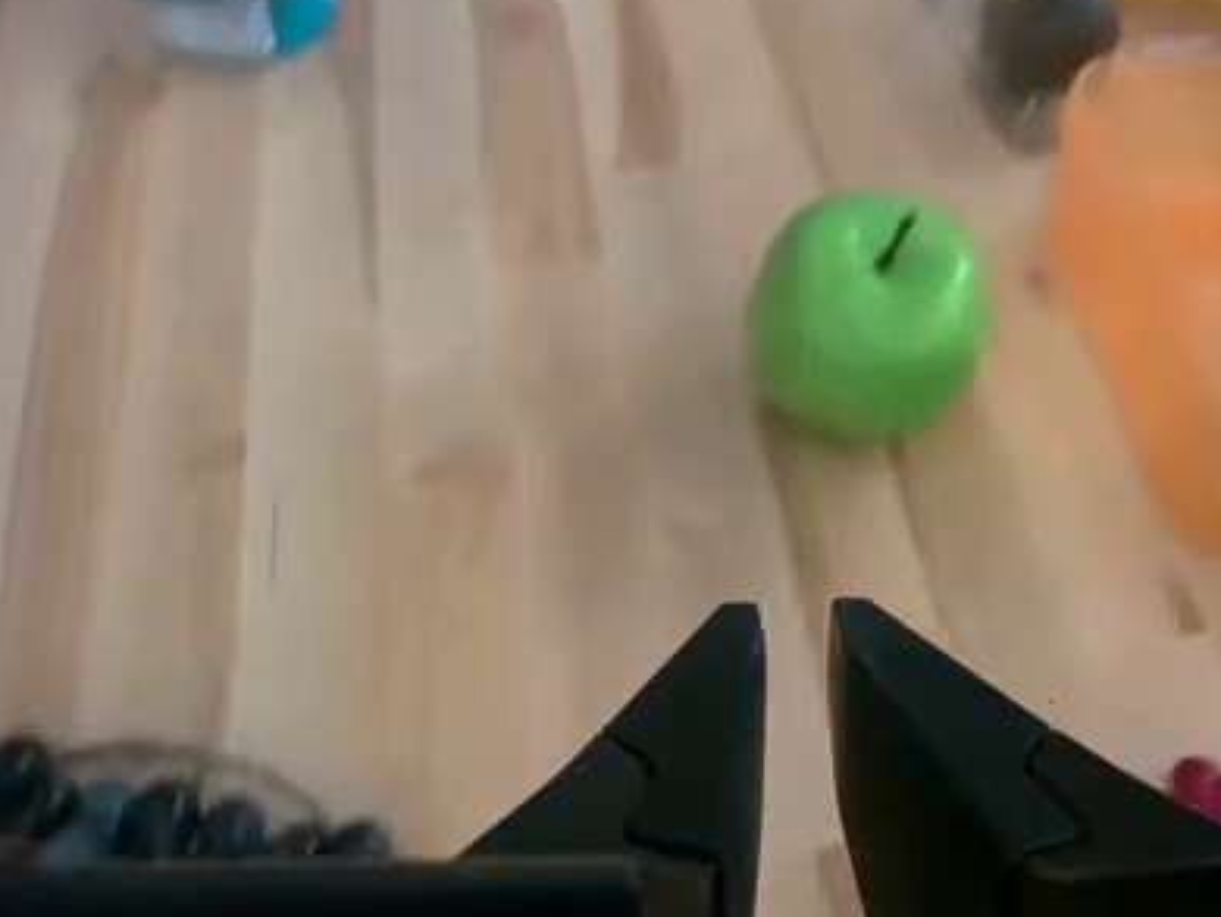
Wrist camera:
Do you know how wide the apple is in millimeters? About 75 mm.
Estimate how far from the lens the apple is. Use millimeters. About 310 mm.
